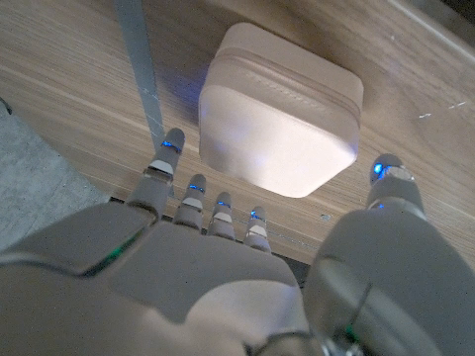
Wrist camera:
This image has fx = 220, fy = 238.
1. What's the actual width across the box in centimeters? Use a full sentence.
In reality, the box is 8.9cm wide.
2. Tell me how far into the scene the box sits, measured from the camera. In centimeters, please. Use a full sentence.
Along the camera's viewing axis, the box is 11.6cm out.
